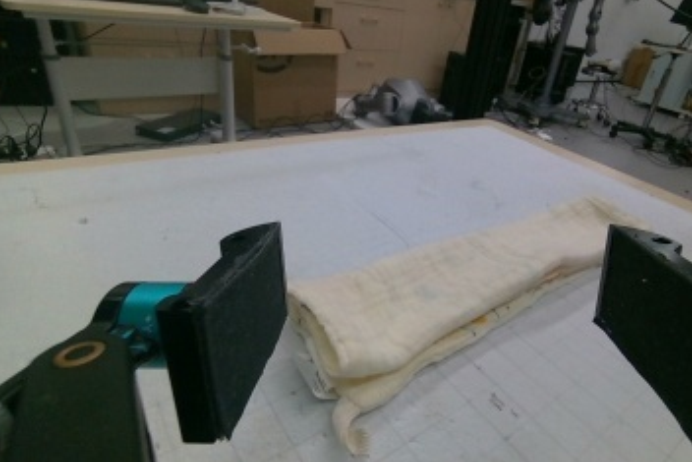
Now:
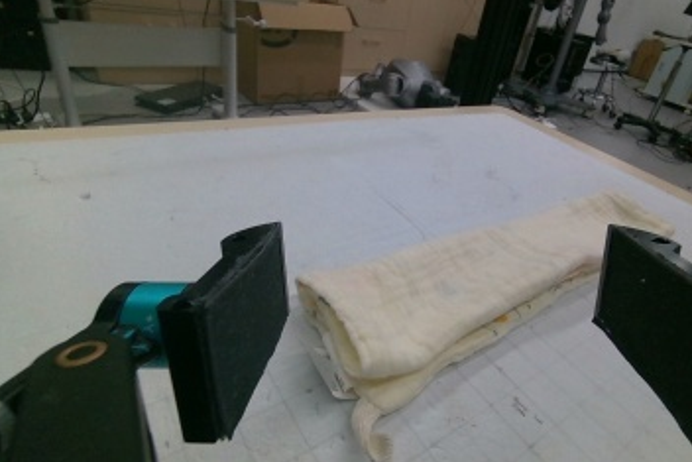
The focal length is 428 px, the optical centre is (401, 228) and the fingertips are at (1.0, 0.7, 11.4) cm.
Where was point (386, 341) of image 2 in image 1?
[365, 342]
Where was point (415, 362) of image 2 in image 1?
[393, 362]
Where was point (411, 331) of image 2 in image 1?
[391, 333]
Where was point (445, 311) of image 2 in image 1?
[424, 314]
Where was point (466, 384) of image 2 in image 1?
[445, 382]
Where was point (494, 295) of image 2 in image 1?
[472, 298]
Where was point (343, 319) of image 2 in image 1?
[323, 323]
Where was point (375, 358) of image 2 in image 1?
[353, 358]
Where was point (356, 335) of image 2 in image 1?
[335, 337]
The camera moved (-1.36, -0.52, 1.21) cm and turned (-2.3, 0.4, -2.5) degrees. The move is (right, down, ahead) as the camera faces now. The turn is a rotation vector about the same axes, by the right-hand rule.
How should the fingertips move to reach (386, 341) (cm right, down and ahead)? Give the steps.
In image 1: (365, 342)
Lens distortion: small
Without the rotation = (365, 342) rotated by (2.3, -0.4, 2.5) degrees = (358, 322)
Parallax in x = 358 - 386 = -28 px
Pixels from centre = 358 - 401 = -43 px
Depth = (focal length * move right - pixels from centre * move ahead) / parallax = (428 * (-1.36) - (-43) * 1.21) / (-28) = (-582.08 - (-52.03)) / (-28) = -530.05 / (-28) = 18.9 cm
Right of the camera = (x - centre x) * depth / focal length = (386 - 401) * 18.9 / 428 = -0.7 cm
Down from the camera = (y - centre y) * depth / focal length = (341 - 228) * 18.9 / 428 = 5.0 cm
From the fingertips = (right, down, depth) - fingertips = (-0.7, 5.0, 18.9) - (1.0, 0.7, 11.4) = (-1.7, 4.3, 7.5) cm
If I closed now, would that point be between the fingertips? no
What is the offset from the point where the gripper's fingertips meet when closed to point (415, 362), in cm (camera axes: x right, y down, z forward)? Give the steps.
In image 1: (393, 362)
Lens distortion: small
Without the rotation = (393, 362) rotated by (2.3, -0.4, 2.5) degrees = (385, 343)
Parallax in x = 385 - 415 = -30 px
Pixels from centre = 385 - 401 = -16 px
Depth = (focal length * move right - pixels from centre * move ahead) / parallax = (428 * (-1.36) - (-16) * 1.21) / (-30) = (-582.08 - (-19.36)) / (-30) = -562.72 / (-30) = 18.8 cm
Right of the camera = (x - centre x) * depth / focal length = (415 - 401) * 18.8 / 428 = 0.6 cm
Down from the camera = (y - centre y) * depth / focal length = (362 - 228) * 18.8 / 428 = 5.9 cm
From the fingertips = (right, down, depth) - fingertips = (0.6, 5.9, 18.8) - (1.0, 0.7, 11.4) = (-0.4, 5.2, 7.4) cm
If I closed now, would that point be between the fingertips? no
